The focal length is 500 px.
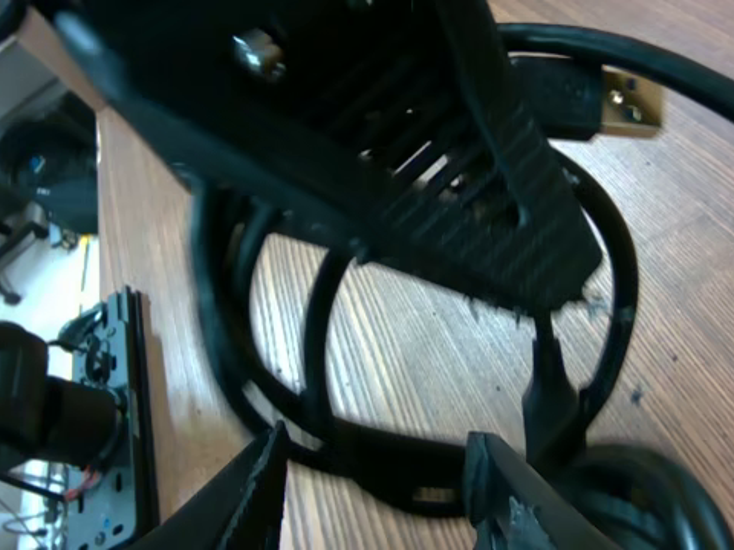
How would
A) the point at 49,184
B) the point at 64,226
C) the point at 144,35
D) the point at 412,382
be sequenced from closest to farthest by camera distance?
the point at 144,35, the point at 412,382, the point at 49,184, the point at 64,226

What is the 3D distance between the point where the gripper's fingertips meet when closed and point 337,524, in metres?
0.268

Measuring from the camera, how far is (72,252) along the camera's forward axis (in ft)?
6.762

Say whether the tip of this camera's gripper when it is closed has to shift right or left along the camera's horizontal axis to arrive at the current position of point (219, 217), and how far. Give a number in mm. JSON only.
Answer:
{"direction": "left", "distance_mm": 31}

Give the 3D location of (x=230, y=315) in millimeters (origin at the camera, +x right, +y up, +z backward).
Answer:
(-27, -8, -98)

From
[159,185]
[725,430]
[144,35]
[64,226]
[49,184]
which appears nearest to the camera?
[144,35]

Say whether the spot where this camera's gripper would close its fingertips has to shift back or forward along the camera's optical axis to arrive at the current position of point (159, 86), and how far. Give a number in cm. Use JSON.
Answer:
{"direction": "back", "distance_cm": 2.2}

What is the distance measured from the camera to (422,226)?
80mm

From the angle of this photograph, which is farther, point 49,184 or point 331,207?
point 49,184

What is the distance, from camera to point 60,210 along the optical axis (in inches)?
77.51

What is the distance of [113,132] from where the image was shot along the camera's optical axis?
2.348 feet

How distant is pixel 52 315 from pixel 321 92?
2206 mm

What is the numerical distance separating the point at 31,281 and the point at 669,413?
2423 mm

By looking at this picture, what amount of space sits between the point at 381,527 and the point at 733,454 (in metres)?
0.204

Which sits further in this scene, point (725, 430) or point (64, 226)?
point (64, 226)

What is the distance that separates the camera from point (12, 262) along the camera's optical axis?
2251 mm

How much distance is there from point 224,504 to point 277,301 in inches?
14.82

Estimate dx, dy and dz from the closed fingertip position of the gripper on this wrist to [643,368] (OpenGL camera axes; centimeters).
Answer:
(16.1, -2.1, -19.3)

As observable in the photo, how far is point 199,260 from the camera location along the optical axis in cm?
9.6

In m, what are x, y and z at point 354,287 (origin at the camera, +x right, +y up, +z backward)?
(-0.010, -0.011, -0.406)

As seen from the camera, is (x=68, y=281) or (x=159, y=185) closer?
(x=159, y=185)

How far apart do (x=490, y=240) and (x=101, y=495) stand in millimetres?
419

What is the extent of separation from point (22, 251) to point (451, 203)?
2680 millimetres

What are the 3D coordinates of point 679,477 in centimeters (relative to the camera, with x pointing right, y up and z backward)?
(16.5, -10.7, -25.4)

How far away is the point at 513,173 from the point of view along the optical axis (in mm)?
82

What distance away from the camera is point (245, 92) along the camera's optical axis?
0.076m

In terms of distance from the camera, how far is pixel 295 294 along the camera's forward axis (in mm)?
430
